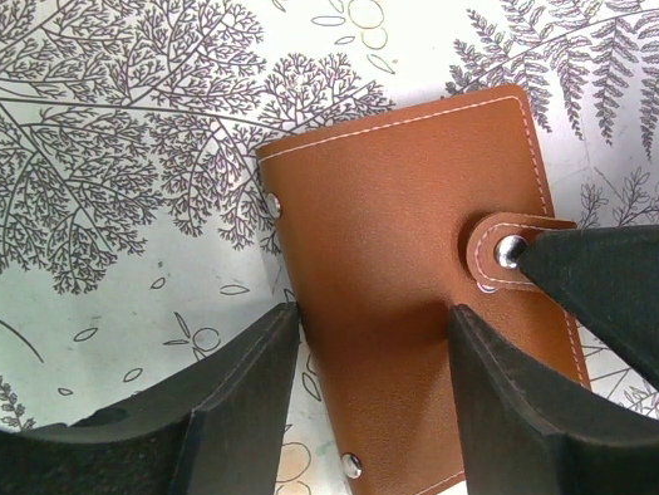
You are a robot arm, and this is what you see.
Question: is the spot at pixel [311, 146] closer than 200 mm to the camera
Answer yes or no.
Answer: Yes.

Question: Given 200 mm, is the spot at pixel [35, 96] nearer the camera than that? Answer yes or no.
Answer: Yes.

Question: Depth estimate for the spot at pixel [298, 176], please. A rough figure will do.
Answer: 141 mm.

